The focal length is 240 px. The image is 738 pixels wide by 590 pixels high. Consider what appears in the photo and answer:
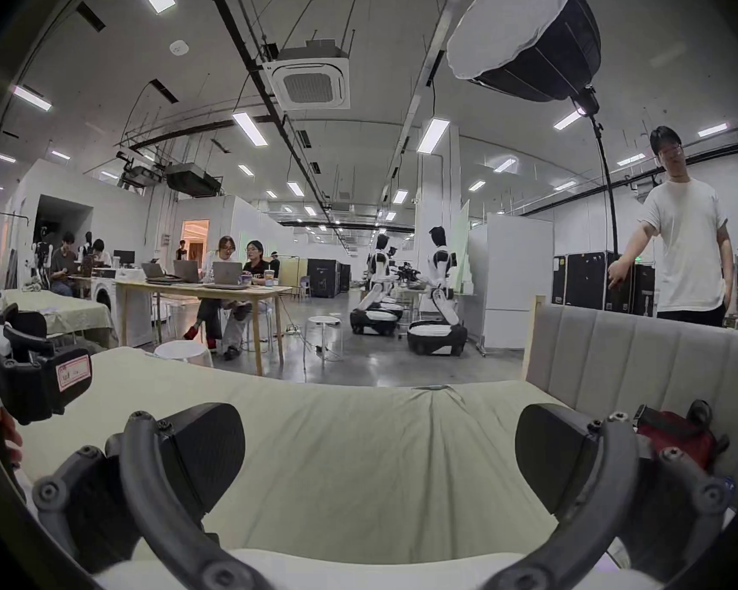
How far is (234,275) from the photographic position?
1931 mm

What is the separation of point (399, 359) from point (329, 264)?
6.027m

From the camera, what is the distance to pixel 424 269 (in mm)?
2824

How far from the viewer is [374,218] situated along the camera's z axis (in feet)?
28.718

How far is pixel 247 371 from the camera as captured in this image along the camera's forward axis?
1953 mm

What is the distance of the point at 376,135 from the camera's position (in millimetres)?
5958

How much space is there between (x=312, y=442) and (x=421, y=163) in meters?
6.399

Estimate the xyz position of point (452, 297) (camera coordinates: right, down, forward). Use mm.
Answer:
(1027, 42, 2901)

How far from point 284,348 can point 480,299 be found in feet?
8.342

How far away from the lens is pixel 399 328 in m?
3.958

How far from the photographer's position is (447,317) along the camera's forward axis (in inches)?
111.17

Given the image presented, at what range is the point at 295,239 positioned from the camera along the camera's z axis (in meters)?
8.883

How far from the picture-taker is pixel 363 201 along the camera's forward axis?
8.642 m

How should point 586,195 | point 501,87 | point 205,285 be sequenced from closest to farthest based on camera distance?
1. point 501,87
2. point 205,285
3. point 586,195

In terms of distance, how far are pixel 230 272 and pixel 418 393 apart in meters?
1.866

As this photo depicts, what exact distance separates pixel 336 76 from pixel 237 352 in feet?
10.818

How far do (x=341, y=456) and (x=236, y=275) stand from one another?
188.4 centimetres

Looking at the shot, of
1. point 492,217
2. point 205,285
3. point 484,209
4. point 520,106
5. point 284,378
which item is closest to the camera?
point 205,285

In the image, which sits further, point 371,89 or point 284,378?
point 371,89

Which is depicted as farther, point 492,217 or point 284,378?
point 492,217

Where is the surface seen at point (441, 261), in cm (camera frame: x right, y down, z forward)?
(81.8, -38.4, 267.4)

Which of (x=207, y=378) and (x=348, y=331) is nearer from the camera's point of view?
(x=207, y=378)

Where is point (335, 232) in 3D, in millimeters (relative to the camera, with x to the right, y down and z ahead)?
(-1205, -2219, 8454)
